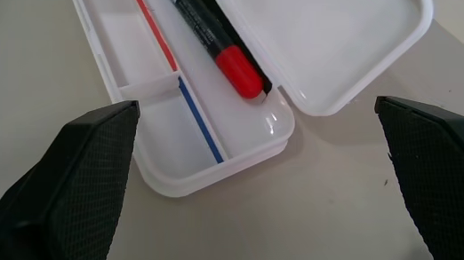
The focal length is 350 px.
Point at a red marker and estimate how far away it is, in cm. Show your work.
Position in the image: (228, 56)
Opposite edges: (198, 36), (218, 22)
Apparent size = √((218 − 198)² + (36 − 22)²) = 24 px
Physical size ≈ 1.5 cm
Distance from the camera = focal length × physical size / apparent size = 350 × 1.5 / 24 = 21.9 cm
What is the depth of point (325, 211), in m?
0.181
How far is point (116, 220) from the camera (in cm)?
8.3
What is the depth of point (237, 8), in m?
0.233
